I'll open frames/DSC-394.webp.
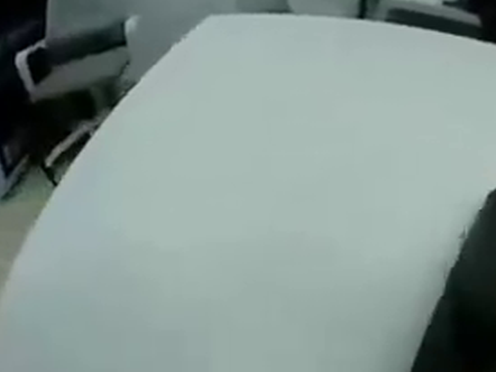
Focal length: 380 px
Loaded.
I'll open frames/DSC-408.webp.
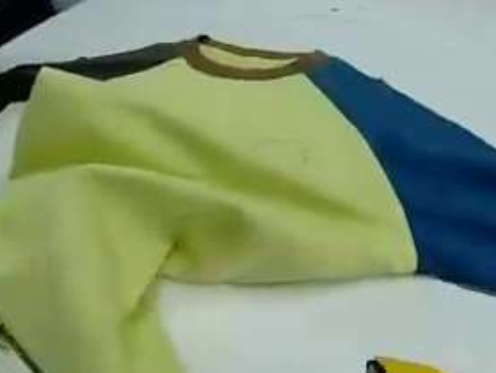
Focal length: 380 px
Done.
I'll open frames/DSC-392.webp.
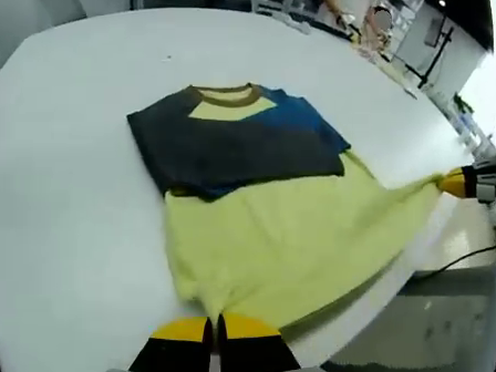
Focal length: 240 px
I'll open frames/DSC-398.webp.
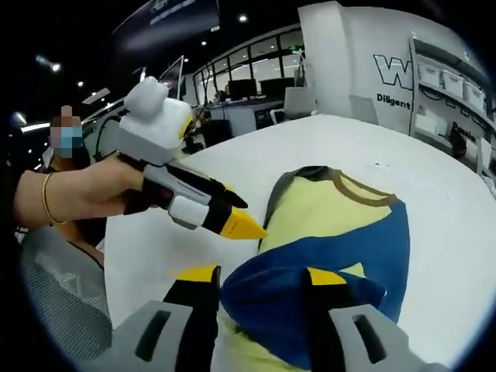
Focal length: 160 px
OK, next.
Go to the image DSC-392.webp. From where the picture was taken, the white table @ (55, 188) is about 21.0 centimetres away.
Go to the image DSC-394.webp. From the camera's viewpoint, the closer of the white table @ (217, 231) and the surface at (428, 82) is the white table @ (217, 231).
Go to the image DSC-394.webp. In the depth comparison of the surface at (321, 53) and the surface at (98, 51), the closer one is the surface at (321, 53).
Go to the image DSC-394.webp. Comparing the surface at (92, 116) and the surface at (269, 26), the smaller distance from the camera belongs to the surface at (269, 26).
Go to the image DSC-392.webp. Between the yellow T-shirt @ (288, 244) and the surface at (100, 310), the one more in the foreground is the surface at (100, 310).
